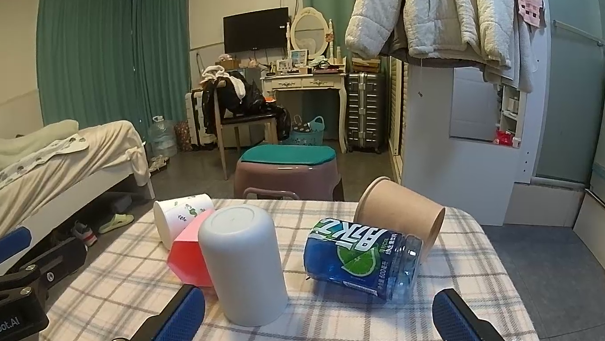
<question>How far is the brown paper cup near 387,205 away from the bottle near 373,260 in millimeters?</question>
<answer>Roughly 84 mm in a straight line.</answer>
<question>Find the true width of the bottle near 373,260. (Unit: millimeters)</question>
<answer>62 mm</answer>
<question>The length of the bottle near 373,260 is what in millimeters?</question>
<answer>I make the bottle near 373,260 about 109 mm.</answer>
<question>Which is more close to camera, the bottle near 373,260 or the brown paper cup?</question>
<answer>The bottle.</answer>
